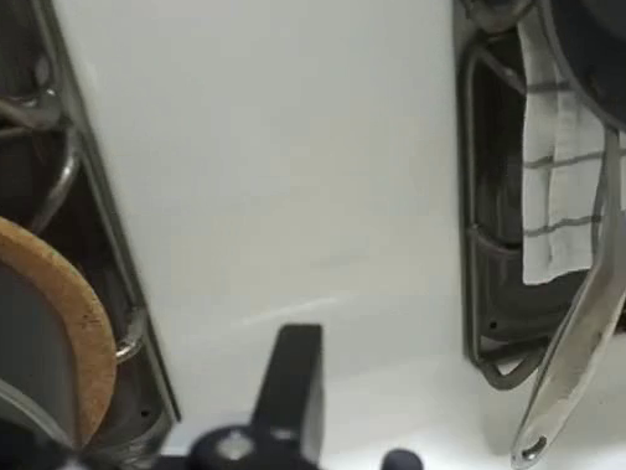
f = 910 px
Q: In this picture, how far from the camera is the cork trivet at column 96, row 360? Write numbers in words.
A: sixteen inches
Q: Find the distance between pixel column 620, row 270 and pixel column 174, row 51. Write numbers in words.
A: eight inches
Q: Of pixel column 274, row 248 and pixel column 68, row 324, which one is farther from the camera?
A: pixel column 274, row 248
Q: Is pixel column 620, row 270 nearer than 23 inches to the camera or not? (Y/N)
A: Y
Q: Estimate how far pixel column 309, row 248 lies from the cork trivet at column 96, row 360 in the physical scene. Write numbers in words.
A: five inches
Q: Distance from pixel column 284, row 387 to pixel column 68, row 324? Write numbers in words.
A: eleven inches
